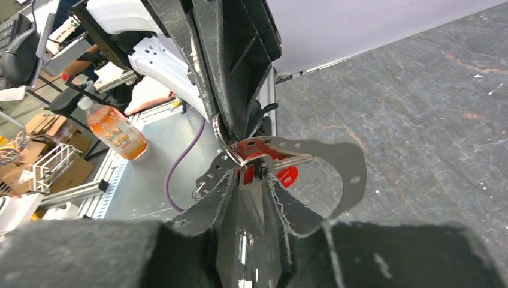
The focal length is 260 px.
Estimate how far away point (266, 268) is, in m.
0.401
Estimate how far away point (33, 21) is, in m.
0.438
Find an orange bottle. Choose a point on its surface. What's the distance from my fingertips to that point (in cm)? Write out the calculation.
Where the fingertips would meet: pixel (249, 174), depth ≈ 15.0 cm
Orange bottle: pixel (111, 128), depth ≈ 67.1 cm
Ahead = object depth - fingertip depth = 67.1 - 15.0 = 52.1 cm
Right of the fingertips ≈ -36.6 cm
Down from the fingertips ≈ -5.9 cm
Distance = √(ahead² + right² + down²) = √(52.1² + (-36.6)² + (-5.9)²) = 63.9 cm
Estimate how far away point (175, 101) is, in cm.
86.6
